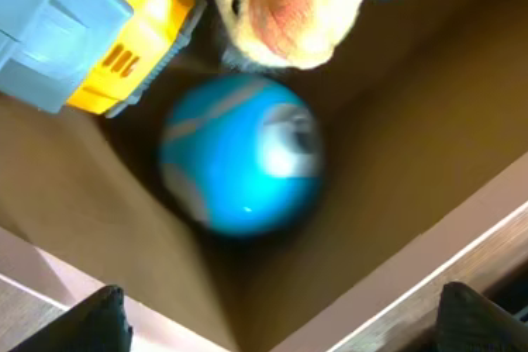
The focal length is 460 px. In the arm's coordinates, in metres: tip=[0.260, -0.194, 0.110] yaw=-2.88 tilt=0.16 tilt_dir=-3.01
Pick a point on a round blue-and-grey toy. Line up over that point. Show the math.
Round blue-and-grey toy: pixel (240, 147)
Spot straight below the gripper: (251, 152)
Error right in the image ≈ -0.003 m
Error up in the image ≈ 0.001 m
Image right, in the arm's axes = (cos(yaw), sin(yaw)) = (cos(-2.88), sin(-2.88)) = (-0.966, -0.259)
Image up, in the arm's axes = (-sin(yaw), cos(yaw)) = (0.259, -0.966)
Move = error right × image right + error up × image up = -0.003 × (-0.966, -0.259) + 0.001 × (0.259, -0.966) = (0.003, 0.000) m
Target = tip + move = (0.260, -0.194) + (0.003, 0.000) = (0.263, -0.194) m
Distance to move = √(0.003² + 0.000²) = 0.003 m
Lined up already (within 0.02 m)? 0.003 < 0.02, so yes
